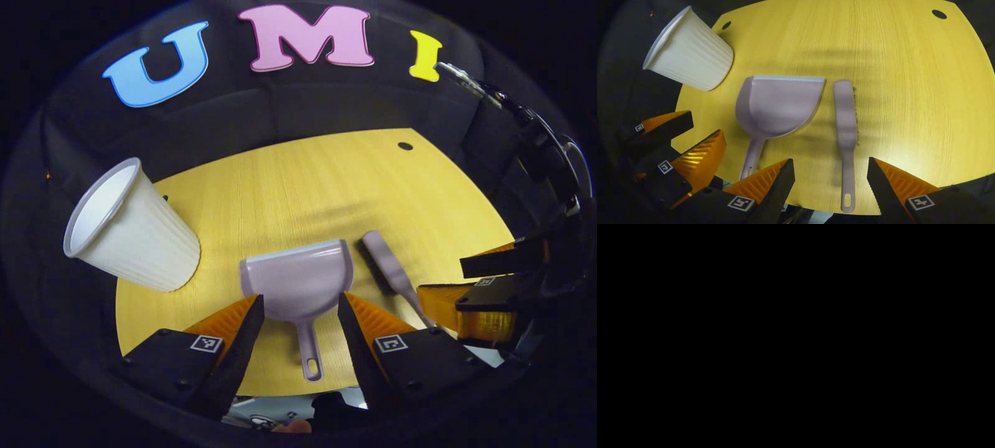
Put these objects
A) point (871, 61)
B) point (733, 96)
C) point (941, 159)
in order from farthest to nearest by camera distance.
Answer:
1. point (733, 96)
2. point (871, 61)
3. point (941, 159)

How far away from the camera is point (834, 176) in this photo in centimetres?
27.3

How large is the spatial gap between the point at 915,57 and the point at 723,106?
19.18 inches

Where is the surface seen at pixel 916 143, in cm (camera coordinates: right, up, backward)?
(20.9, -6.3, -22.2)

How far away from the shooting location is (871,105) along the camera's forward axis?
0.882 feet

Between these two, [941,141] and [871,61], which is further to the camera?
[871,61]

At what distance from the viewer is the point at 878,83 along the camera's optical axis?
273 mm

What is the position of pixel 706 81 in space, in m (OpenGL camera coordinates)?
(-0.236, 0.088, -0.370)

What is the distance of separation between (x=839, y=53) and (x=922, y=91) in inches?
7.65

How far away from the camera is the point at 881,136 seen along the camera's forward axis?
9.82 inches

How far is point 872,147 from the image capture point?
0.825 feet

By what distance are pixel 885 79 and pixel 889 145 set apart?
0.471 ft

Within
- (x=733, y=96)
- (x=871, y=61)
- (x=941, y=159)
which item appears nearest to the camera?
(x=941, y=159)

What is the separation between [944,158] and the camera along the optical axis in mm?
195

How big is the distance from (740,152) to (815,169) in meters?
0.18

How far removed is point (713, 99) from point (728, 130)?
0.13 meters

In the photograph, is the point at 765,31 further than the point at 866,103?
Yes

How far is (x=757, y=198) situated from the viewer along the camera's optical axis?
8.9cm

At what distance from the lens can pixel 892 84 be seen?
0.26 meters

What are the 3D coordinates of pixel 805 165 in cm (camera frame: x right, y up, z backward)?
(1.6, -11.6, -29.6)

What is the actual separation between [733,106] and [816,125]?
227mm

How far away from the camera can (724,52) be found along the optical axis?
1.261 feet
